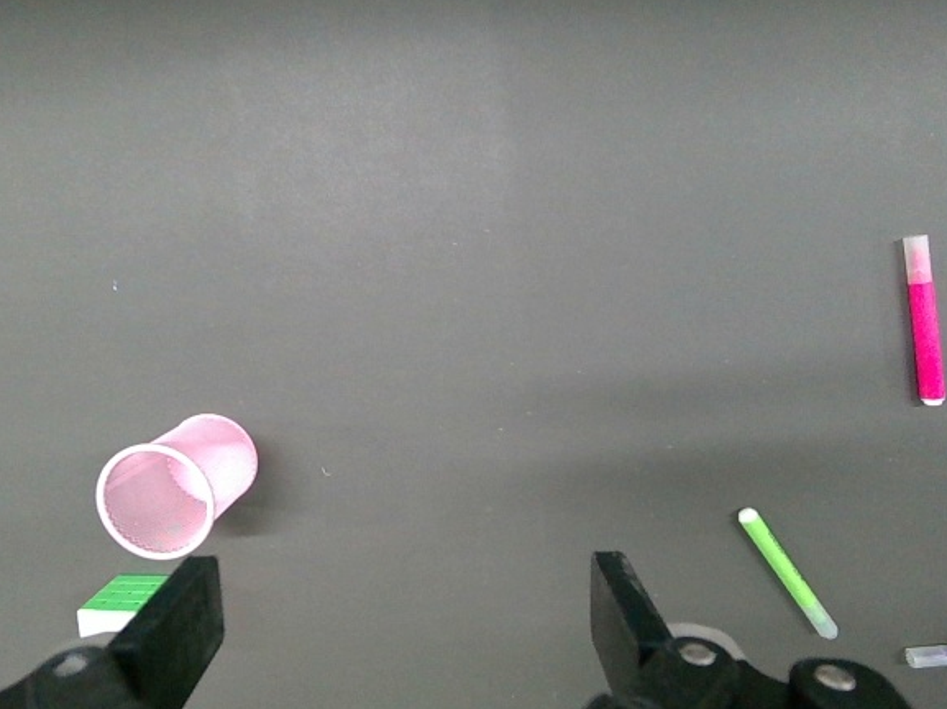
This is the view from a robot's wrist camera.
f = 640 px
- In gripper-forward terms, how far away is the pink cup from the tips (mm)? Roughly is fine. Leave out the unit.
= 354
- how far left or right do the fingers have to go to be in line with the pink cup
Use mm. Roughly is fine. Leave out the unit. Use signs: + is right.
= -225
